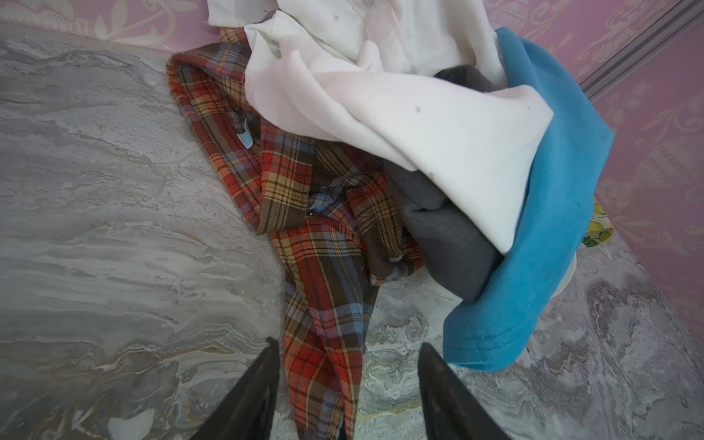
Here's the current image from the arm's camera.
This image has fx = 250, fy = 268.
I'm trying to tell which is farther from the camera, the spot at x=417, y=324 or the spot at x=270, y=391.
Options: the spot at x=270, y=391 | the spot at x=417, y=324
the spot at x=417, y=324
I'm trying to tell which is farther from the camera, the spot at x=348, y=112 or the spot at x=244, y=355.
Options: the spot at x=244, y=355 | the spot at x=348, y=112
the spot at x=244, y=355
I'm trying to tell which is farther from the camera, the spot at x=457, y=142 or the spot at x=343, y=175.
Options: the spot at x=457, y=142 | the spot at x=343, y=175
the spot at x=343, y=175
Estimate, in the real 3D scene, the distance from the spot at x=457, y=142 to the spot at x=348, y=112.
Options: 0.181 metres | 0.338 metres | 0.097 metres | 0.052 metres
0.052 metres
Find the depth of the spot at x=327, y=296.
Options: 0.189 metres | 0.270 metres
0.189 metres
